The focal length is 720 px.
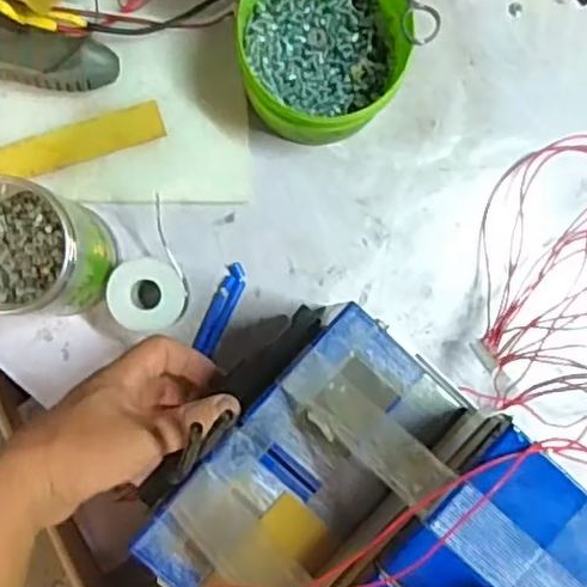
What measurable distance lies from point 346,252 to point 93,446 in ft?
0.83

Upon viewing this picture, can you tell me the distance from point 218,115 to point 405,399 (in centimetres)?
27.0

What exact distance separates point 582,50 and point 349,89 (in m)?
0.20

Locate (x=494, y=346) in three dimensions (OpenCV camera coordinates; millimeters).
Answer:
(151, 41, 536)

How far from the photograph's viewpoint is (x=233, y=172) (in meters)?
0.56

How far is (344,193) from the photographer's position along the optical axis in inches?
22.63

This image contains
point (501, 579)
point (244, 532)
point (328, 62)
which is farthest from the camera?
point (328, 62)

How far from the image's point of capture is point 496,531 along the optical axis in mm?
344

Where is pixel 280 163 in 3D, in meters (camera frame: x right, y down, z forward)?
(-0.009, -0.097, 0.568)

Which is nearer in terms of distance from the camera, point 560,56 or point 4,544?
point 4,544

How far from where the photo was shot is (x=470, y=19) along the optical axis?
588mm

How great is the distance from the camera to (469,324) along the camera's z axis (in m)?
0.57

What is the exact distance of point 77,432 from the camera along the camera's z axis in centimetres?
41.2

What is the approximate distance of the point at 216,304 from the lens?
0.56 meters

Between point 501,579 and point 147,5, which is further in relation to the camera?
point 147,5

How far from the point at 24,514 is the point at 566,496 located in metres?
0.29

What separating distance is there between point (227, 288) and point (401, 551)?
27.5 cm

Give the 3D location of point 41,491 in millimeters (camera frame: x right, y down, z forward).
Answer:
(-140, 111, 395)

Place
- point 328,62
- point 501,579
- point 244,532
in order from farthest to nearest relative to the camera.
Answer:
point 328,62, point 244,532, point 501,579

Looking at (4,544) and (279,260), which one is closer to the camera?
(4,544)

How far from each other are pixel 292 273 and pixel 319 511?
20.9 cm

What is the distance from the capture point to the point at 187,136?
1.839 feet

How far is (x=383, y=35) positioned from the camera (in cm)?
54.1
